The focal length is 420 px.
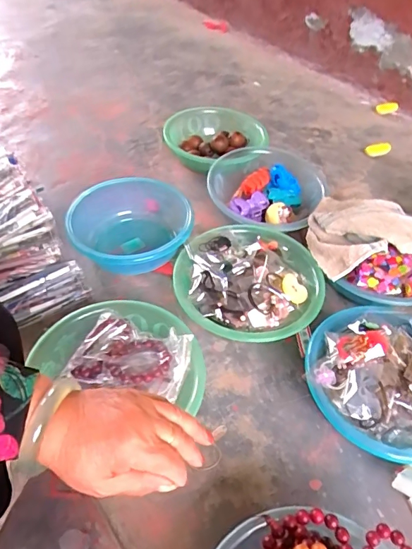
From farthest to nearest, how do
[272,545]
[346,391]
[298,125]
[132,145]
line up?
[298,125] → [132,145] → [346,391] → [272,545]

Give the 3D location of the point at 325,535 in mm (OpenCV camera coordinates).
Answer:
(131, 287, 465)

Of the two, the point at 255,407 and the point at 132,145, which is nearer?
the point at 255,407

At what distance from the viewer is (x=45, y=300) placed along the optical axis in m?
0.705

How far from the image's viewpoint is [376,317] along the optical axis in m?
0.635

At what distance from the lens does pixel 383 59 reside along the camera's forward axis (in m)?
1.169

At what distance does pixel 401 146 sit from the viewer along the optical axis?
1.084 meters

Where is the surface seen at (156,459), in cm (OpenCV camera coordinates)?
(-3.6, 13.7, 31.4)

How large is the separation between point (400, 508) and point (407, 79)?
42.55 inches

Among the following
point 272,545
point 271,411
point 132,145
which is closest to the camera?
point 272,545

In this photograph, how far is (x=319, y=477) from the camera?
1.818 ft

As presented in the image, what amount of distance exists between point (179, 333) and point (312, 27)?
3.844 feet

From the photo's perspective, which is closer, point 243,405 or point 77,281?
point 243,405

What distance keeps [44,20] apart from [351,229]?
1.334m

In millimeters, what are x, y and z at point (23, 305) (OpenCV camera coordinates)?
(-301, 52, 699)

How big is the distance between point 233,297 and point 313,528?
318mm

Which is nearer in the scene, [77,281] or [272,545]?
[272,545]

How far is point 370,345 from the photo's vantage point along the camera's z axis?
561mm

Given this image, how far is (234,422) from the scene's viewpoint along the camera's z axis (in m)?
0.596

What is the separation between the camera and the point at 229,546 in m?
0.445

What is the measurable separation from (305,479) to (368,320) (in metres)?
0.240

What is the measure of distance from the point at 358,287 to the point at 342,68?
2.829 ft

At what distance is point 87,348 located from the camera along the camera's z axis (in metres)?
0.592
